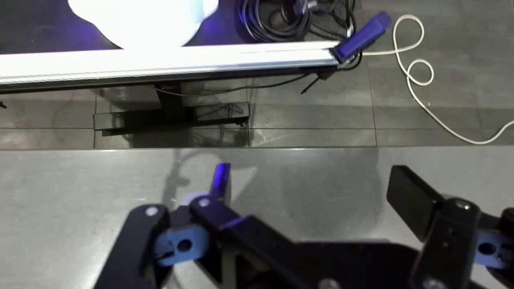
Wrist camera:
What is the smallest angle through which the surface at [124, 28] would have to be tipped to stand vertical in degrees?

65

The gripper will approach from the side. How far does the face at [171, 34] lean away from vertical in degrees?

44

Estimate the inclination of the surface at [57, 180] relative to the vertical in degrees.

90

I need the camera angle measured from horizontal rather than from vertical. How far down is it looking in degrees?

76

